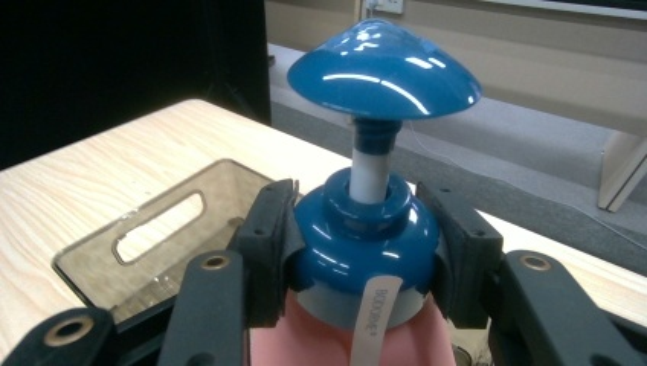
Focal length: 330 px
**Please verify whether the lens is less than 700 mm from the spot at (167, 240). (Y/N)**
Y

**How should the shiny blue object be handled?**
Grip its rounded body gently and keep it upright so it doesn't slip or get scratched.

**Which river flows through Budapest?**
The Danube

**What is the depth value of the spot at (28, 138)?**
Approx. 806 mm

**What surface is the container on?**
A light wooden tabletop

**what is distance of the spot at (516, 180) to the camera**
Approx. 1553 mm

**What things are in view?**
Glossy blue mushroom-shaped object, pink item, translucent container, gripper

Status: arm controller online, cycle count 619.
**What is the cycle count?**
The cycle count is 619.

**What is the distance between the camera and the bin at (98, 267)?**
Approx. 247 mm

